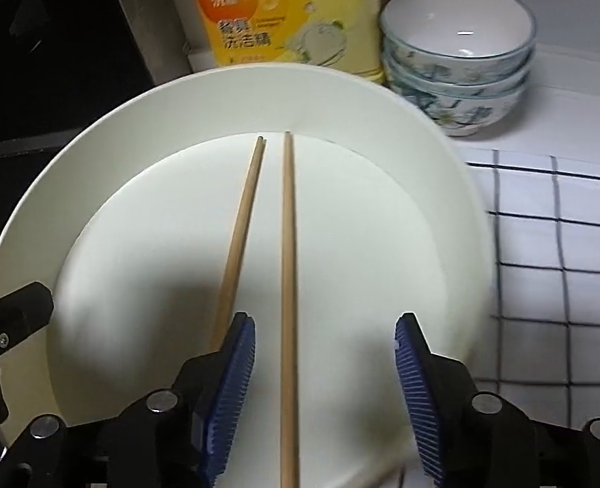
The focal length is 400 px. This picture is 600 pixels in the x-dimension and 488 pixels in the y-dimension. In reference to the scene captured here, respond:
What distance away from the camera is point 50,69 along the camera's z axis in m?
0.324

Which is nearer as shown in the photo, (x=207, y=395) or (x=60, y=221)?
(x=207, y=395)

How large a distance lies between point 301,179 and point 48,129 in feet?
1.114

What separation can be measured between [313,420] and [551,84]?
0.373m

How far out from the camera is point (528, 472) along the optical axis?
5.4cm

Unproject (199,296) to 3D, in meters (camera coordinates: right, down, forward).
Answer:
(-0.060, 0.031, 0.236)

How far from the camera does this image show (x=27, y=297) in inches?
5.23

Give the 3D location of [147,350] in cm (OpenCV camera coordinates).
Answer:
(-9.0, 6.3, 22.1)

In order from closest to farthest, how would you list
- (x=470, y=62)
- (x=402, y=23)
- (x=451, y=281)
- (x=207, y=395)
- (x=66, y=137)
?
(x=207, y=395) → (x=451, y=281) → (x=470, y=62) → (x=402, y=23) → (x=66, y=137)

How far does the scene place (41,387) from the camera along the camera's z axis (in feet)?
0.666

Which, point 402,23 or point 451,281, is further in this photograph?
point 402,23

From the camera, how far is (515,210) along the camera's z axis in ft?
0.827

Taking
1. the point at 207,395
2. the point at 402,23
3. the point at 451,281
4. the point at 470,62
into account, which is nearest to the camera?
the point at 207,395

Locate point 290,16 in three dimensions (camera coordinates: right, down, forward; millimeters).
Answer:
(-9, -161, 255)

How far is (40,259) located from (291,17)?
24.8cm

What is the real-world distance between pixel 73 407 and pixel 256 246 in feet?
0.512

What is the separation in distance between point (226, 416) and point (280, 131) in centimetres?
24.5

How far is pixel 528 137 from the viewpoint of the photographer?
0.296 metres

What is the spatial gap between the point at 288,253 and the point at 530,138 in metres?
0.230

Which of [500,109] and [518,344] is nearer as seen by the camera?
[518,344]

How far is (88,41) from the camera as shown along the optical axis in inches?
11.67

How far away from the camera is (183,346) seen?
0.219 m

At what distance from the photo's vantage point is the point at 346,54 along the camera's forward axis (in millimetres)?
281
